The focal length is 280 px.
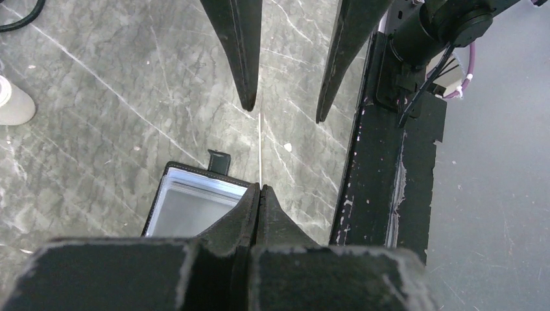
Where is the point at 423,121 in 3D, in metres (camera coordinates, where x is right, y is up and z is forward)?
(0.202, 0.049, 0.378)

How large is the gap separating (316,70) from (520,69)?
373 mm

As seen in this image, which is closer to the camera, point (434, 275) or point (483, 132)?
point (434, 275)

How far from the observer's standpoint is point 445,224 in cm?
34.8

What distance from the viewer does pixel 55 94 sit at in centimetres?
27.6

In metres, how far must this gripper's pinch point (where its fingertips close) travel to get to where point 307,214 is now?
0.173

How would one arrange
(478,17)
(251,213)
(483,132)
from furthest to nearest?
(483,132), (478,17), (251,213)

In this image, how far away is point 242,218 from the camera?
0.095 meters

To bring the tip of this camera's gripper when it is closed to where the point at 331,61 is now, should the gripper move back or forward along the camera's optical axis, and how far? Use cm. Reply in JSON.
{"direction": "back", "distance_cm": 2.8}

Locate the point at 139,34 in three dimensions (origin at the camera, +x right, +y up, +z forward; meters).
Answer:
(-0.152, 0.139, 0.313)

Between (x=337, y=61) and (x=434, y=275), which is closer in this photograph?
(x=337, y=61)

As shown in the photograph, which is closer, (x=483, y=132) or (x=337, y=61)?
(x=337, y=61)

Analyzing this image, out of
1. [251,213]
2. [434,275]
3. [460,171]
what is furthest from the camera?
[460,171]

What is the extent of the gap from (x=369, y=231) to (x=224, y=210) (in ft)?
0.558

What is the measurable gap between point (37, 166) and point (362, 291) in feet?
1.057

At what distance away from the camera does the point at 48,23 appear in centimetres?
29.1

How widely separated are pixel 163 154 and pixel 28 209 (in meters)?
0.123

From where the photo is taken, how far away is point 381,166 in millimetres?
348

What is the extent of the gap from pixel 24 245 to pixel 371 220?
0.342 meters

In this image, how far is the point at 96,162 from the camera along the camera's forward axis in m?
0.270

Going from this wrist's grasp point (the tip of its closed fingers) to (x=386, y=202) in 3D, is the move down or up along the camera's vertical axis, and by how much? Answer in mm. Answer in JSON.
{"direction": "down", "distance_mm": 37}

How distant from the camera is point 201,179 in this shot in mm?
283

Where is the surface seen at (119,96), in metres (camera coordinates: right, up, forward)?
(-0.162, 0.063, 0.290)

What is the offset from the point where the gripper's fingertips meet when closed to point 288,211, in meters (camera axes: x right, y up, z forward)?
(0.022, -0.042, 0.157)

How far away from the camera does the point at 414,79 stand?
1.259 feet

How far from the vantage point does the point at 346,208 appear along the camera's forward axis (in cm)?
32.3

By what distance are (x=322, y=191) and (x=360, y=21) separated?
0.238 m
